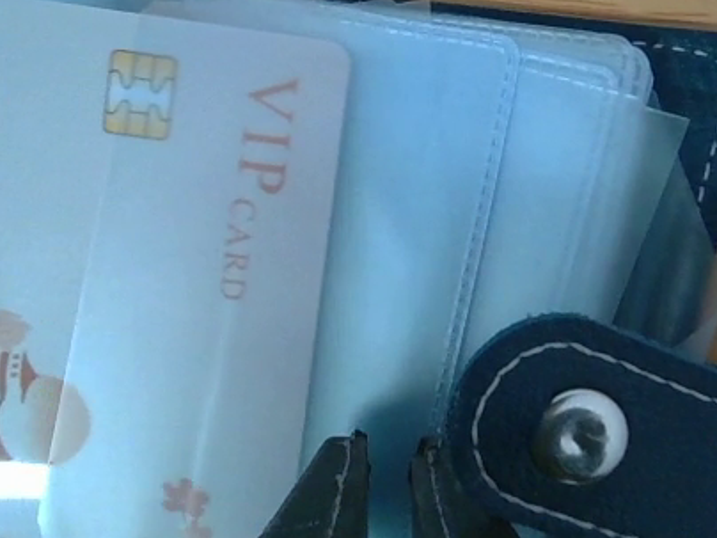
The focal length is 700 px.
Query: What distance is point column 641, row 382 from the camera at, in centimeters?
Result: 6.8 centimeters
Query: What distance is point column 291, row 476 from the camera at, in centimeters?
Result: 10.1 centimeters
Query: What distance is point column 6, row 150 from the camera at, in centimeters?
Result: 10.1 centimeters
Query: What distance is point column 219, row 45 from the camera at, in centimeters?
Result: 9.8 centimeters
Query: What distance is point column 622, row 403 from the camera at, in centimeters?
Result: 6.8 centimeters
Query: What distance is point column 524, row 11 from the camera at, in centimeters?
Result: 9.4 centimeters
